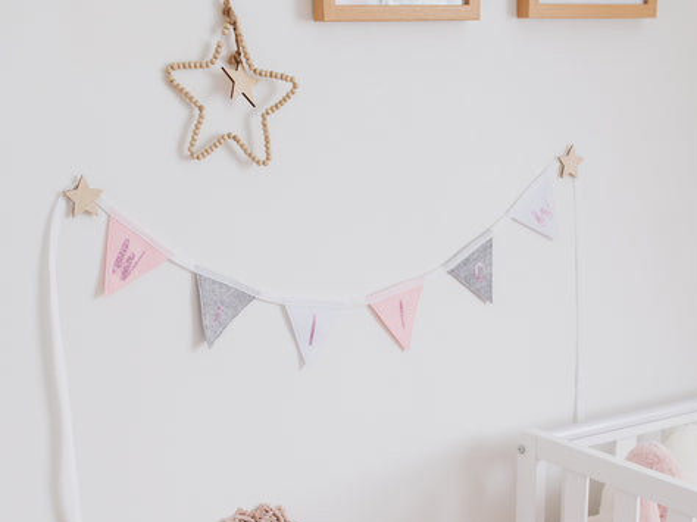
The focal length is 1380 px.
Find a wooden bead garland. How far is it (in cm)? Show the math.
Position in the image: (202, 109)
Opposite edges: (224, 8), (255, 163)
Size in pixels = sqrt((255 - 224)^2 + (163 - 8)^2) = 158 px
Real size: about 24.6 cm
Depth = focal length * real size / size in pixels = 1380 * 24.6 / 158 = 214.9 cm
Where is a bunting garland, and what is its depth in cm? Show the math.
Position in the image: (238, 294)
Opposite edges: (53, 334), (552, 237)
Size in pixels = sqrt((552 - 53)^2 + (334 - 237)^2) = 508 px
Real size: about 83.5 cm
Depth = focal length * real size / size in pixels = 1380 * 83.5 / 508 = 226.8 cm
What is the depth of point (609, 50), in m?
2.492
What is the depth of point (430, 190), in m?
2.354
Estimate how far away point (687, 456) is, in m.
2.537
